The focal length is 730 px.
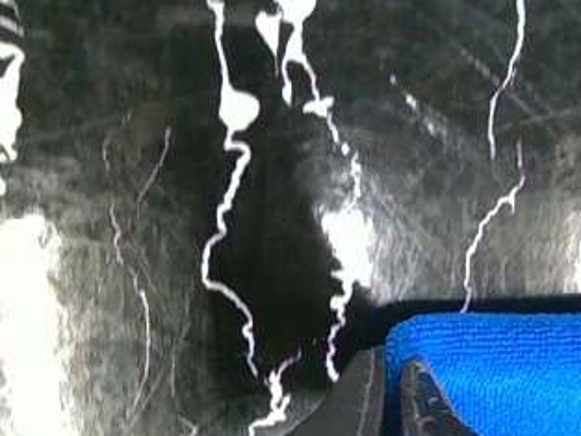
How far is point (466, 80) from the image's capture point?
14.3cm

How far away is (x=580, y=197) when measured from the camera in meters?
0.150

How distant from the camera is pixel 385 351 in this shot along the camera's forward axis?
148mm

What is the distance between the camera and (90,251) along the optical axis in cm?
14.1

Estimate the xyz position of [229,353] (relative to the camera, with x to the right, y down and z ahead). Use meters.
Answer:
(-0.012, 0.027, 0.147)

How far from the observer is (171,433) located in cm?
14.9

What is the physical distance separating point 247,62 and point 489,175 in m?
0.053

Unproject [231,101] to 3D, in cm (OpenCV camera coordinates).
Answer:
(-1.0, -2.1, 13.9)

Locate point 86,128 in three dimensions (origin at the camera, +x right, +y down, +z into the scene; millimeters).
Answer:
(-35, -15, 137)

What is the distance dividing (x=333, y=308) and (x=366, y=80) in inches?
1.80

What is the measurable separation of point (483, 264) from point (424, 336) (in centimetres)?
2.0

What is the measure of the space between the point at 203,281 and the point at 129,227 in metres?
0.017

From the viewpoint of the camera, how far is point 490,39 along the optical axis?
0.465 ft

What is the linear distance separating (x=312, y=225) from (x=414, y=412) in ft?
0.149

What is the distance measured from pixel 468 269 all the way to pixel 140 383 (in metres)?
0.070

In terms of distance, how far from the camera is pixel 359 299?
5.84 inches

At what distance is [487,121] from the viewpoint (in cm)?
14.5

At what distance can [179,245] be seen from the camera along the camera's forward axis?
0.467 feet
